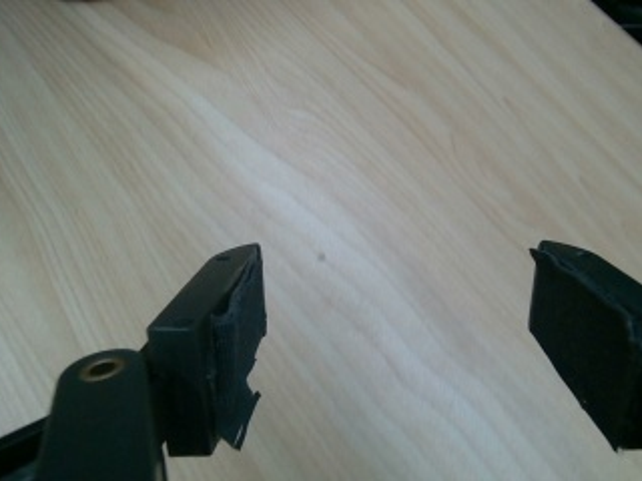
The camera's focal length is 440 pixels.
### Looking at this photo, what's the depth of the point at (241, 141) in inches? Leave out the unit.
9.4

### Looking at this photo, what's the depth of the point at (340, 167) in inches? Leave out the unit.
9.6

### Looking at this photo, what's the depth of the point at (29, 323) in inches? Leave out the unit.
7.2

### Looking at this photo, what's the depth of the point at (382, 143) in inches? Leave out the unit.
10.1

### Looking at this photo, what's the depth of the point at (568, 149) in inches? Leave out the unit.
11.2

